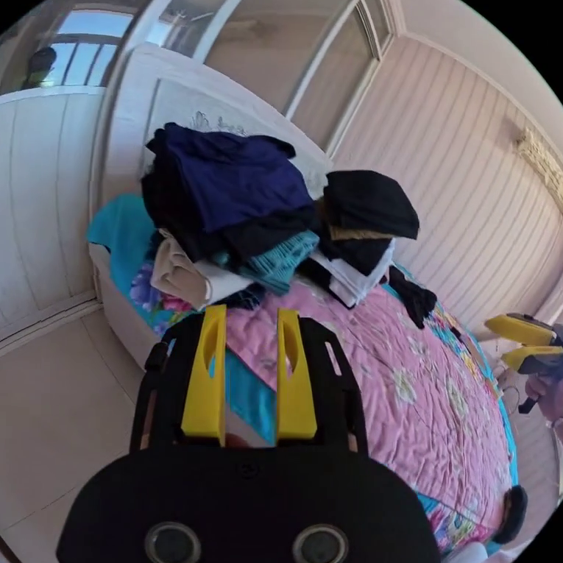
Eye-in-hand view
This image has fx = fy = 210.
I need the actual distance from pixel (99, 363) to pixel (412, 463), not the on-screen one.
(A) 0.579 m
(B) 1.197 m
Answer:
B
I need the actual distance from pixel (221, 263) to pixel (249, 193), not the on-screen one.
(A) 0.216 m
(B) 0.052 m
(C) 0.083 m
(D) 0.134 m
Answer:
D
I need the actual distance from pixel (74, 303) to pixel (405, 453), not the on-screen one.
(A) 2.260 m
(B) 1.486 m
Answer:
B
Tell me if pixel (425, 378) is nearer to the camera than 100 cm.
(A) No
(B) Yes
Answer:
B
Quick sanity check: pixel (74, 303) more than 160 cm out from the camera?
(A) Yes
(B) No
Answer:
B
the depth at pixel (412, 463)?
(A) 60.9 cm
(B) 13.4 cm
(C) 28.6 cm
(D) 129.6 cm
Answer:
C
